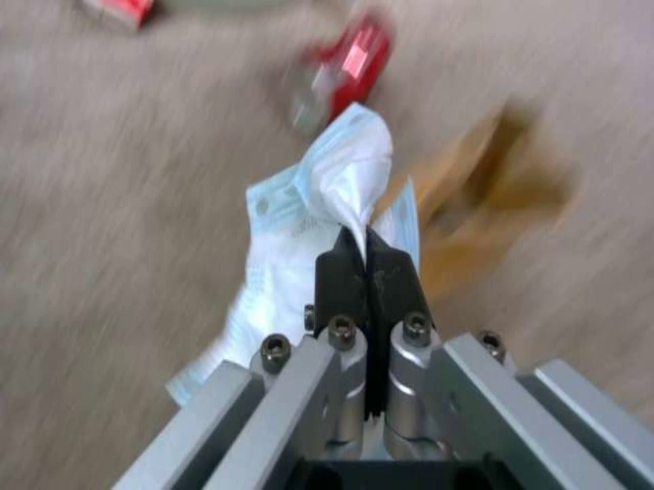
Q1. depth of the white-blue crumpled mask at [321, 197]
(Unit: mm) Use a full sentence.
A1. The white-blue crumpled mask at [321, 197] lies at roughly 147 millimetres from the camera.

Q2. Camera distance of the red can at [353, 62]? (Unit: mm) Use a full sentence.
A2. The range from the camera to the red can at [353, 62] is 329 millimetres.

Q3. How far off is the spot at [391, 264] from whoever took this picture? (Unit: mm) Use a full sentence.
A3. The estimated depth of the spot at [391, 264] from the camera is 120 millimetres.

Q4. How far apart, point to point, are the spot at [174, 54] and the white-blue crumpled mask at [321, 197]? (Unit: mm) Use a full sentence.
A4. The white-blue crumpled mask at [321, 197] lies at a distance from the spot at [174, 54] of about 352 millimetres.

Q5. Find the depth of the spot at [536, 66]. (Unit: mm) Use a full sentence.
A5. Measured from the camera, the spot at [536, 66] is 413 millimetres away.

Q6. How much greater is the camera distance to the spot at [174, 54] than to the spot at [230, 216]? (Unit: mm) Use a full sentence.
A6. Seen from the camera, the spot at [174, 54] lies further off than the spot at [230, 216] by about 128 millimetres.

